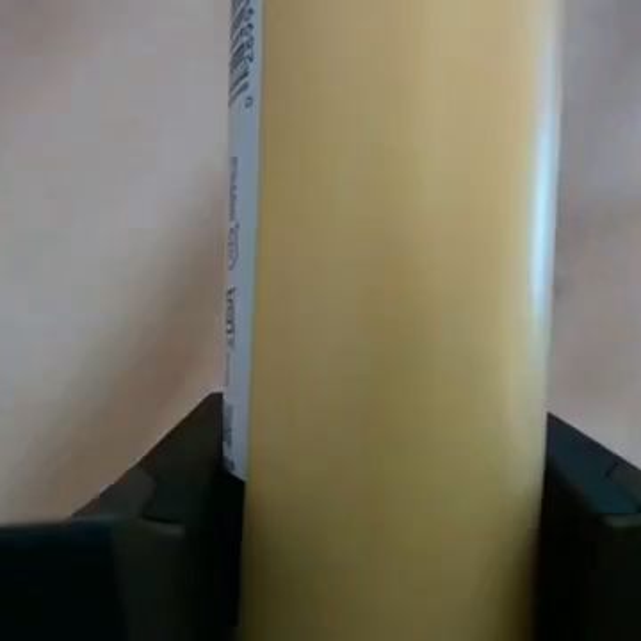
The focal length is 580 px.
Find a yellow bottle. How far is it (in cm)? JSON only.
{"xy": [389, 321], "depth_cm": 6.8}
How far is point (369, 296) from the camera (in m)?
0.068
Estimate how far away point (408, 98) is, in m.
0.068
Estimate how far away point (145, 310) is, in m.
0.187
